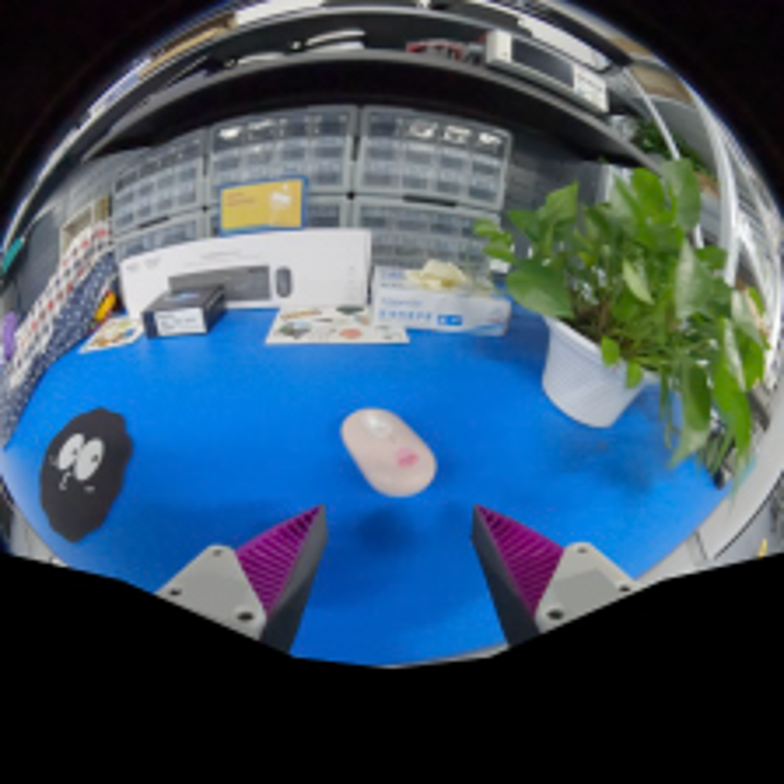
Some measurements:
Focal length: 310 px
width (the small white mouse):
54 mm
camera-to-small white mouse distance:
244 mm
